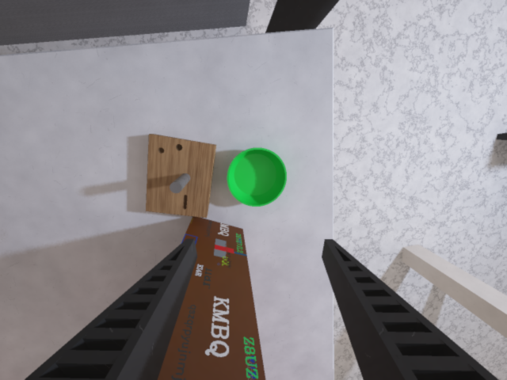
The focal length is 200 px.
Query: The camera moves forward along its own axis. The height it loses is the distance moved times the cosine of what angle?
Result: Approximately 17 degrees.
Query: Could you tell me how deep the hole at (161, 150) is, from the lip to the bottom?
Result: Approximately 0.7 cm.
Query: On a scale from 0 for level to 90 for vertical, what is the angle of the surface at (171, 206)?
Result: Approximately 0 degrees.
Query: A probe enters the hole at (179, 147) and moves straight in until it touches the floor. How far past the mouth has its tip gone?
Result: Approximately 0.9 cm.
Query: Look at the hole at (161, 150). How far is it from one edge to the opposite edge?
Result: Approximately 0.7 cm.
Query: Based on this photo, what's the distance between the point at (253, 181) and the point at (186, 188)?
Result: Approximately 8.9 cm.
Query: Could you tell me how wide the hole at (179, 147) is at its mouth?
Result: Approximately 0.8 cm.
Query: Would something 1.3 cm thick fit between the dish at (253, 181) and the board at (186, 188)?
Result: Yes.
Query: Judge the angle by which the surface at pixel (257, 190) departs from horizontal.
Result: Approximately 1 degree.
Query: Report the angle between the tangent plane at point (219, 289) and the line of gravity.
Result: Approximately 0 degrees.
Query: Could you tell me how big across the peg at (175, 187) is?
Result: Approximately 1.2 cm.
